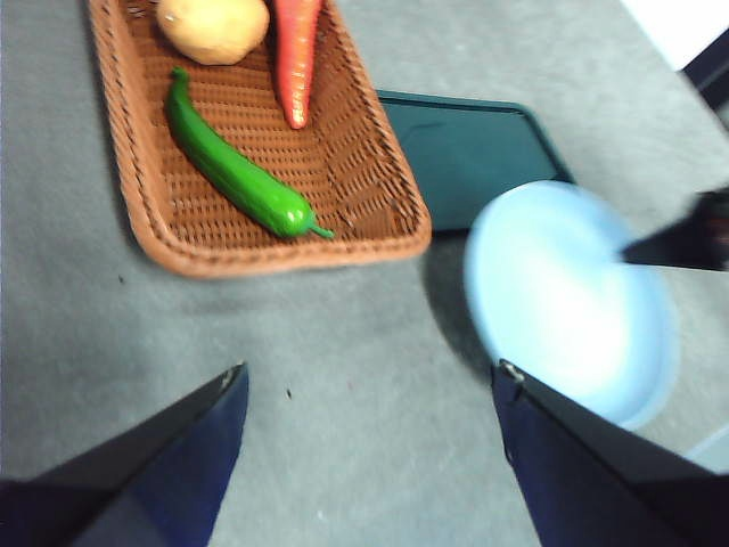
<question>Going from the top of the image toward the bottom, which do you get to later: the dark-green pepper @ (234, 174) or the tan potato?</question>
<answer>the dark-green pepper</answer>
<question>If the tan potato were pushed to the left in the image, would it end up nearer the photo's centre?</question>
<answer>no</answer>
